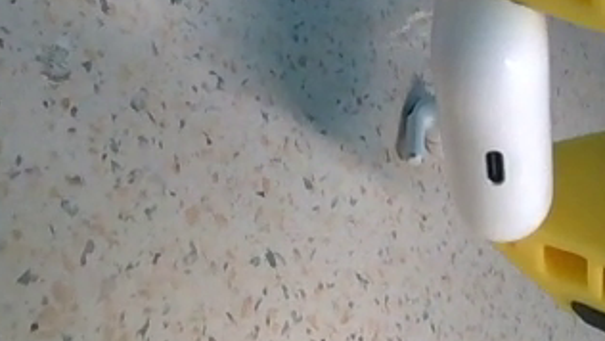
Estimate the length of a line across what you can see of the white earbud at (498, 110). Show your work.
True span ≈ 2.1 cm
Edge pixels: (435, 113), (548, 109)
Span in the image = sqrt((548 - 435)^2 + (113 - 109)^2) = 113 px
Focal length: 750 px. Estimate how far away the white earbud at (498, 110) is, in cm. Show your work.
Depth = focal length * true span / span in the image = 750 * 2.1 / 113 = 13.9 cm
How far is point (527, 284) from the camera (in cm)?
30.9
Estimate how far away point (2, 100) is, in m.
0.135
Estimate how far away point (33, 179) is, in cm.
13.7
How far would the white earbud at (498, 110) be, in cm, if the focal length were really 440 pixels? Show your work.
Depth = focal length * true span / span in the image = 440 * 2.1 / 113 = 8.2 cm
